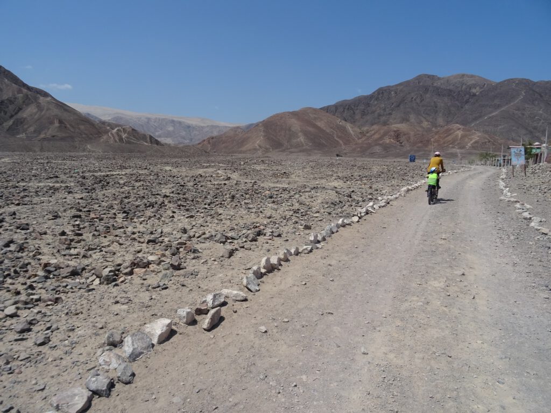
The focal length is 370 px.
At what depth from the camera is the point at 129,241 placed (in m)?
8.24

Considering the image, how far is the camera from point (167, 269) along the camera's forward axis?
6562 mm

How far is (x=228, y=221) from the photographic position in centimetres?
1070

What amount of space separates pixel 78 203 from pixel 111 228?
467 centimetres

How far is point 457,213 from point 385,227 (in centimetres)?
356

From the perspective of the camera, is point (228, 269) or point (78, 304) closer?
point (78, 304)

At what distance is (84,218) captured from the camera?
10555 millimetres

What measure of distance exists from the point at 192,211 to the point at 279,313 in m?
7.84

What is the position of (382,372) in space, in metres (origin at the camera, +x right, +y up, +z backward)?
(1.05, -1.64, -3.65)

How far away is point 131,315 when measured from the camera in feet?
15.9

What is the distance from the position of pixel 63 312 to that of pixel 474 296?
225 inches

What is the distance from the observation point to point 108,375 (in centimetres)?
361

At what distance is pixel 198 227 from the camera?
9.76 meters

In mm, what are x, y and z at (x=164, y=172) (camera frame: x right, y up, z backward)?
(-8391, 2552, -28172)

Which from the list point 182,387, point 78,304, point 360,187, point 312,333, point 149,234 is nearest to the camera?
point 182,387

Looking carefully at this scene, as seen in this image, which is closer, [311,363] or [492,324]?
[311,363]

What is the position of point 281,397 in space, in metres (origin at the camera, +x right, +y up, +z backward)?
(0.06, -1.71, -3.33)

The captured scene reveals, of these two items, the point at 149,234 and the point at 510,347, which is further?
the point at 149,234

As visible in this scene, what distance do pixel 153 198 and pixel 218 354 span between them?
11.6 meters

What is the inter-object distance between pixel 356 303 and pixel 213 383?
94.1 inches

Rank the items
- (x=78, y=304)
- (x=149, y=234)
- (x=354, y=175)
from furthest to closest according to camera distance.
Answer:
(x=354, y=175)
(x=149, y=234)
(x=78, y=304)

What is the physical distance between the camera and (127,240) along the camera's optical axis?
8.31m

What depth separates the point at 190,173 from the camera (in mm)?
29172
